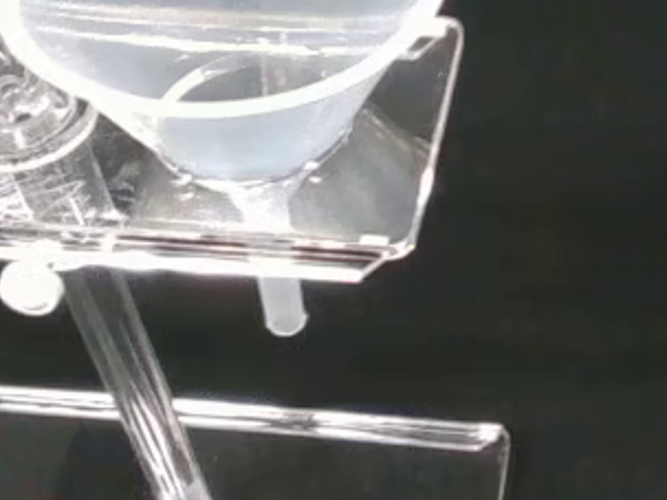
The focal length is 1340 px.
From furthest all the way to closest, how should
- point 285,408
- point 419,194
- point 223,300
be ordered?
point 223,300, point 285,408, point 419,194

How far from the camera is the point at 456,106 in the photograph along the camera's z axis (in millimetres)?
570

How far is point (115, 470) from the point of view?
464 mm

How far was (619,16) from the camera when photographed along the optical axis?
1.958ft

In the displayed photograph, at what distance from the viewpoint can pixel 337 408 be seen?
470 millimetres

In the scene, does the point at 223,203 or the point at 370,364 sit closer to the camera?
the point at 223,203

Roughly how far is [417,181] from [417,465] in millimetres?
189

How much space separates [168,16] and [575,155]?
27.6cm

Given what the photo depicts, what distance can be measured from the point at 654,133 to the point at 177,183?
30.0 cm

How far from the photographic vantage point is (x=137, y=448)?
0.406m

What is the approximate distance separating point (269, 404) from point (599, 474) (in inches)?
4.64

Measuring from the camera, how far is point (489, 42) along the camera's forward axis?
23.49 inches

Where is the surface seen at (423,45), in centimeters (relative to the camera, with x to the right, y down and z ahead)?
(2.1, -4.7, 30.6)

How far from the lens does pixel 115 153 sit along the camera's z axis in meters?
0.304

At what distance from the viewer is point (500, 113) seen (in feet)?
1.850

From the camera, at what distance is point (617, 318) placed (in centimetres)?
48.0

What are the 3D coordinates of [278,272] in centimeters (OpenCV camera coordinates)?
(-1.1, 0.5, 28.0)

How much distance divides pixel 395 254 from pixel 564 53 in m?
0.337

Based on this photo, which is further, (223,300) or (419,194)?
(223,300)

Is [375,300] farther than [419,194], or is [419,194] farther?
[375,300]

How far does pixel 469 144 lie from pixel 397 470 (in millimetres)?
161

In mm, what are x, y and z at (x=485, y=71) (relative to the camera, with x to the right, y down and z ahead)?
(66, -78, 583)

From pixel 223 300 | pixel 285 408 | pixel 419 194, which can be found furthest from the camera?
pixel 223 300
